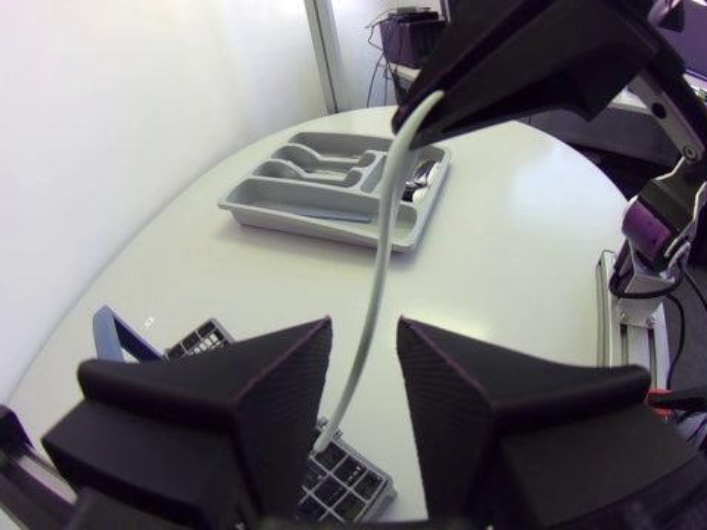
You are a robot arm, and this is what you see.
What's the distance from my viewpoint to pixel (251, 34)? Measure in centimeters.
approx. 80.0 cm
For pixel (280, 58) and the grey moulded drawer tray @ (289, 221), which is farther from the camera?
pixel (280, 58)
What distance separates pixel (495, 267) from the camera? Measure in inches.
approx. 16.6 in
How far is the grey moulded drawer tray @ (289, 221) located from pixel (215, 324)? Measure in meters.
approx. 0.249 m
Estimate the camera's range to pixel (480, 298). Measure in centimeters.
approx. 39.6 cm
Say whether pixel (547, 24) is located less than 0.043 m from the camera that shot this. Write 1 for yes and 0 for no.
0
